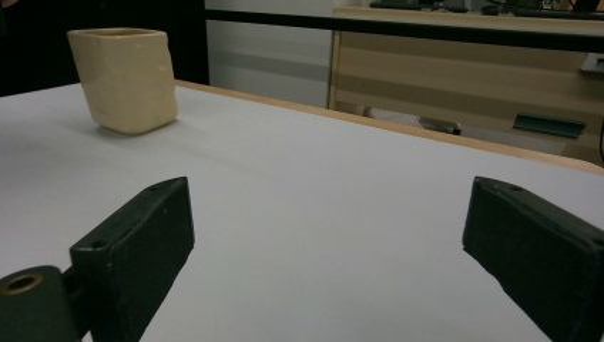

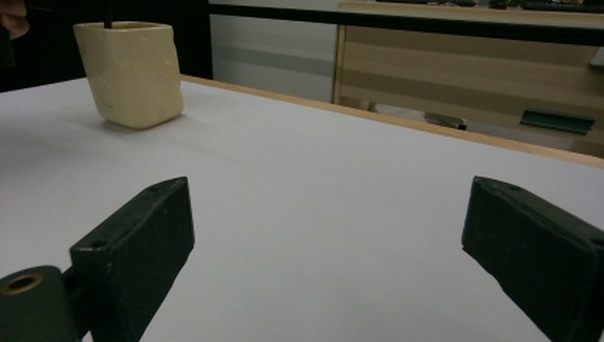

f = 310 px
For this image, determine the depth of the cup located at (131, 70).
13.0 in
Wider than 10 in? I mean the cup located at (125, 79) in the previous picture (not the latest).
no
